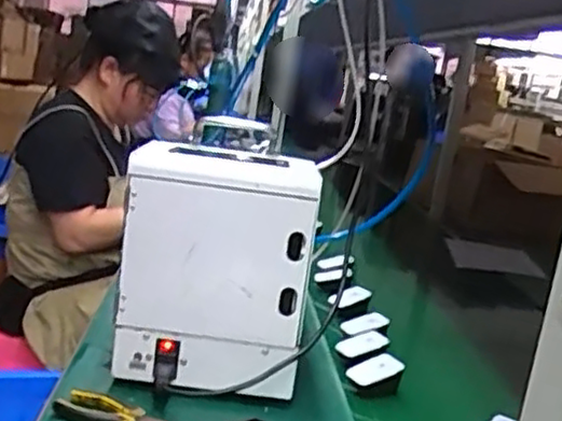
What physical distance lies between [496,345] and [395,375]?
79.6 cm

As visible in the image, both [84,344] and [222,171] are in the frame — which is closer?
[222,171]

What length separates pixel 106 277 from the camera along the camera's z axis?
1.522m

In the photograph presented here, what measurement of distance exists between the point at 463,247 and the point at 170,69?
90.6cm

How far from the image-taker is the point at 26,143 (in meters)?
1.506

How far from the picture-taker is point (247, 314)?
84.0 cm

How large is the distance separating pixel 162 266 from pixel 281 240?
0.457ft

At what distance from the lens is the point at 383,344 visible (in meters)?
1.058

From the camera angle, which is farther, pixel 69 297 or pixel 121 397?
pixel 69 297

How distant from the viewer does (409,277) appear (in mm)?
1815

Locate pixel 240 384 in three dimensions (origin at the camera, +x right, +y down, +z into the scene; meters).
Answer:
(-0.047, 0.200, 0.836)

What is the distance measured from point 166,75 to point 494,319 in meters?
0.914

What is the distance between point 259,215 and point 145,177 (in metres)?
0.133

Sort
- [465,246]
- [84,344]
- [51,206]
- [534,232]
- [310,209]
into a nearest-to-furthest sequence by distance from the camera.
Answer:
[310,209] < [84,344] < [51,206] < [465,246] < [534,232]

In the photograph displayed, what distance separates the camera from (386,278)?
182.8 centimetres

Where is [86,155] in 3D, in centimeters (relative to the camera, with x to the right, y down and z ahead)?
(-40.0, -11.3, 150.9)

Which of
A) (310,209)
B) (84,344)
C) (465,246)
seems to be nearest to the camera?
(310,209)

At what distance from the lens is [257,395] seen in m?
0.836

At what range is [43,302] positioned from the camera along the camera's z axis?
1537 millimetres

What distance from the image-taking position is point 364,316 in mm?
1165

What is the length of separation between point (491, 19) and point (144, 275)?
1.548 m

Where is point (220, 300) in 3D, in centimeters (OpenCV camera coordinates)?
(-6.9, 10.4, 83.9)

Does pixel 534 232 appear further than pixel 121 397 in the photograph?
Yes
